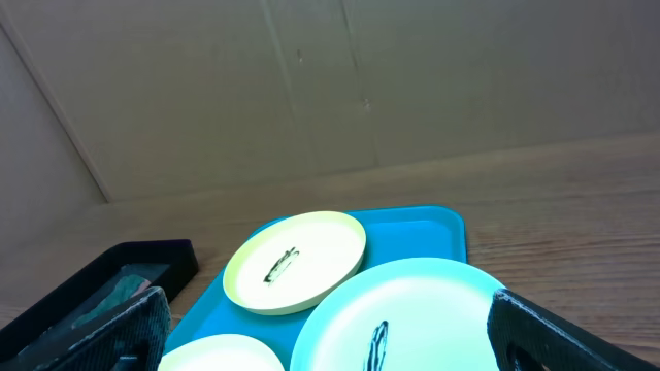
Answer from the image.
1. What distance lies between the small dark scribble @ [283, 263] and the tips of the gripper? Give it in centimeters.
35.0 centimeters
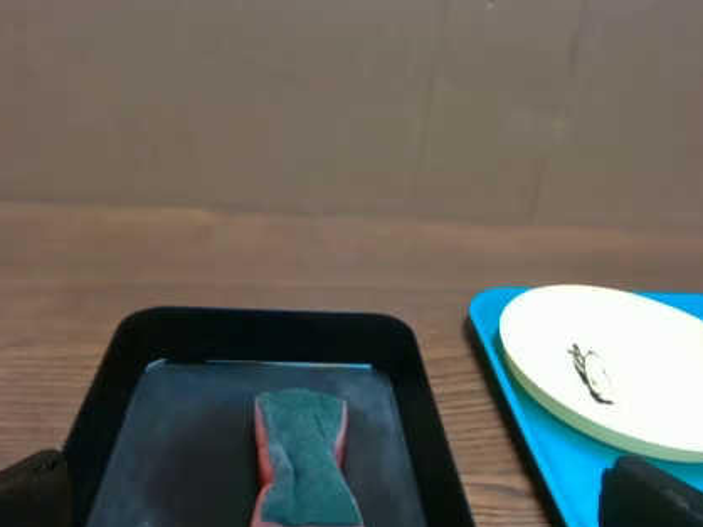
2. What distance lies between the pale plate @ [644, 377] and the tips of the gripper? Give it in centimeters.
37.1 centimeters
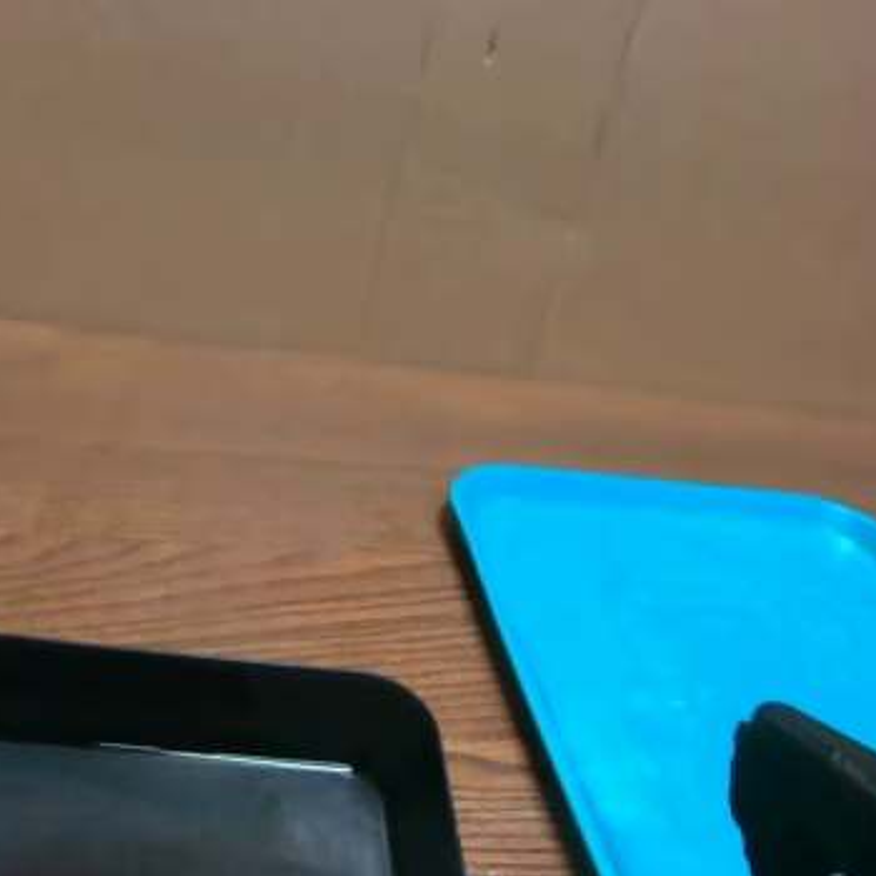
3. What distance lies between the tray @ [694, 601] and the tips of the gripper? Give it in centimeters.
38.3 centimeters
